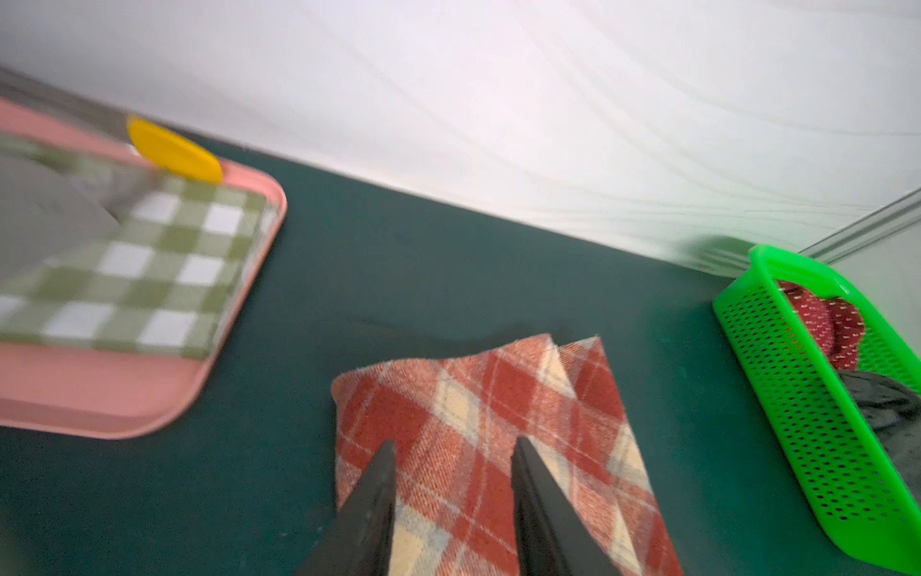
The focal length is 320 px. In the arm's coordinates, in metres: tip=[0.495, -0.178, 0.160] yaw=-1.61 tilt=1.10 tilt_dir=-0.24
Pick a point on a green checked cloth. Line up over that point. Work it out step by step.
Green checked cloth: pixel (142, 291)
Where the gripper would land: (370, 490)
Error right in the image ≈ -0.171 m
Error up in the image ≈ 0.105 m
Image right, in the arm's axes = (cos(yaw), sin(yaw)) = (cos(-1.61), sin(-1.61)) = (-0.039, -0.999)
Image up, in the arm's axes = (-sin(yaw), cos(yaw)) = (0.999, -0.039)
Move = error right * image right + error up * image up = -0.171 * (-0.039, -0.999) + 0.105 * (0.999, -0.039) = (0.112, 0.167) m
New position = tip + move = (0.495, -0.178) + (0.112, 0.167) = (0.607, -0.011) m
Length of the move = sqrt(0.112^2 + 0.167^2) = 0.201 m
Lined up to begin with (within 0.02 m)? 0.201 >= 0.02, so no
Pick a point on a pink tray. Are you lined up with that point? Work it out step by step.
Pink tray: pixel (113, 380)
Where the gripper would land: (370, 490)
Error right in the image ≈ -0.163 m
Error up in the image ≈ 0.051 m
Image right, in the arm's axes = (cos(yaw), sin(yaw)) = (cos(-1.61), sin(-1.61)) = (-0.039, -0.999)
Image up, in the arm's axes = (-sin(yaw), cos(yaw)) = (0.999, -0.039)
Move = error right * image right + error up * image up = -0.163 * (-0.039, -0.999) + 0.051 * (0.999, -0.039) = (0.057, 0.161) m
New position = tip + move = (0.495, -0.178) + (0.057, 0.161) = (0.552, -0.017) m
Length of the move = sqrt(0.057^2 + 0.161^2) = 0.171 m
Lined up (within 0.02 m)? 0.171 >= 0.02, so no
